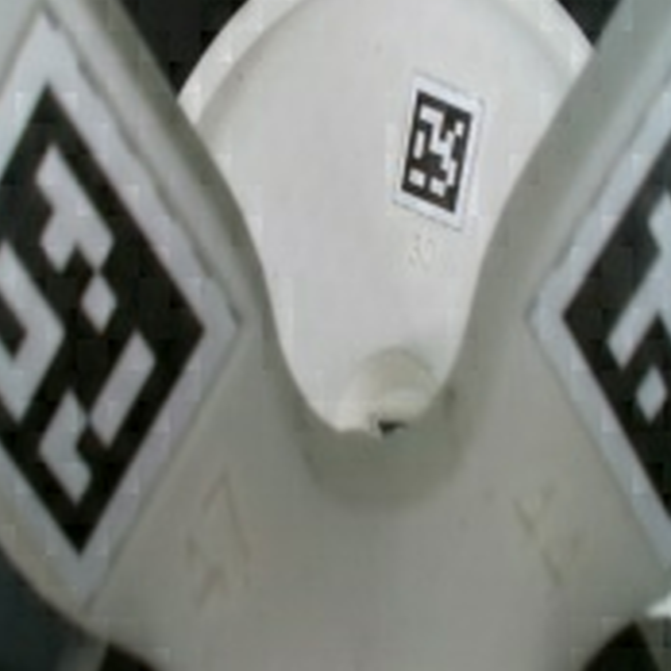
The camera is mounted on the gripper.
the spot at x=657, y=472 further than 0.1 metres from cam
nope
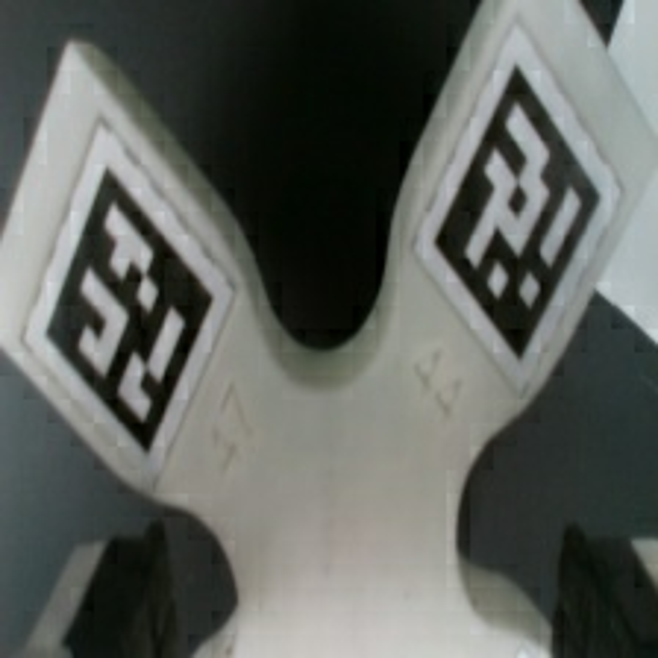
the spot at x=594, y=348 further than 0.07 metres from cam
yep
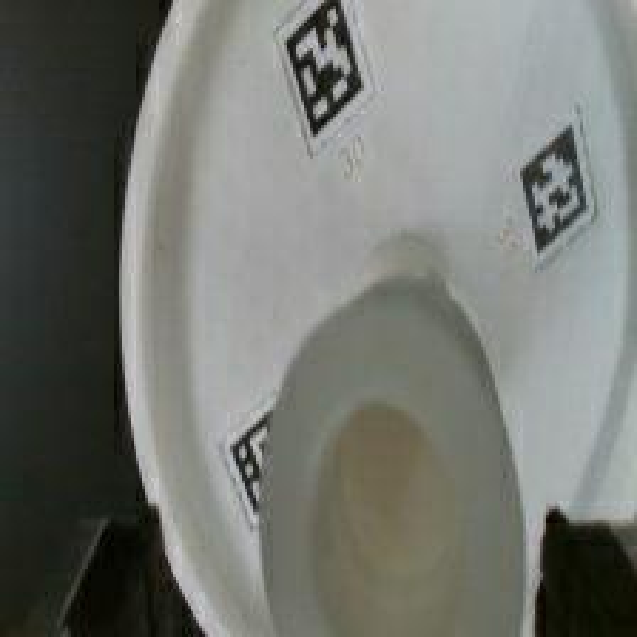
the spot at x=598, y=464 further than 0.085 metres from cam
yep
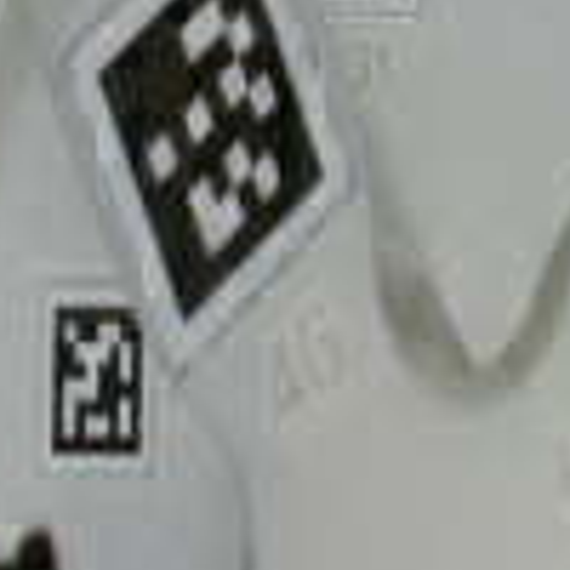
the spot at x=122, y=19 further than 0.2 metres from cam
nope
